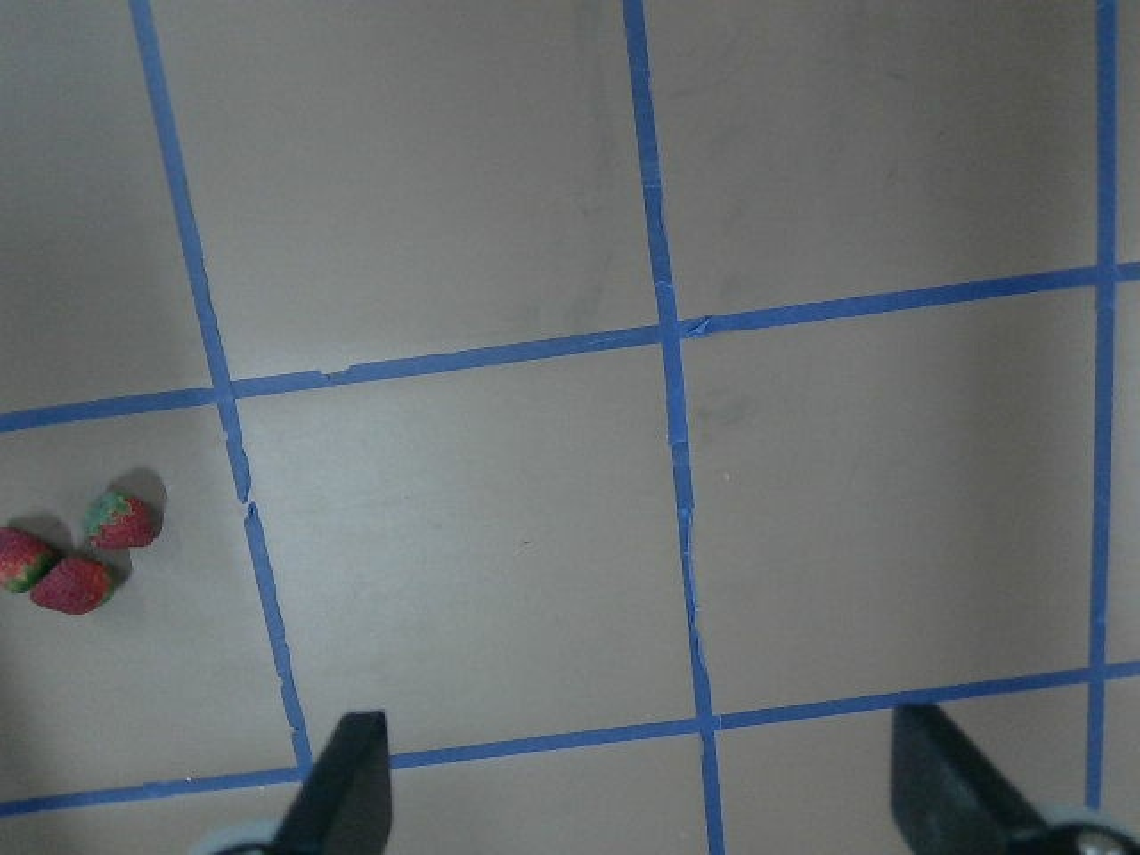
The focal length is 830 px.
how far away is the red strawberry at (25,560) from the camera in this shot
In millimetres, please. 446
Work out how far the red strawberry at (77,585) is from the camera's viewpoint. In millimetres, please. 446
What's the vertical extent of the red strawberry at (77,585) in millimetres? 29
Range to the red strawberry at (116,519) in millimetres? 438
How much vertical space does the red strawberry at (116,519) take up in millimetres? 29
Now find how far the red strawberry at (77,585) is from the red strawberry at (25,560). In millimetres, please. 31
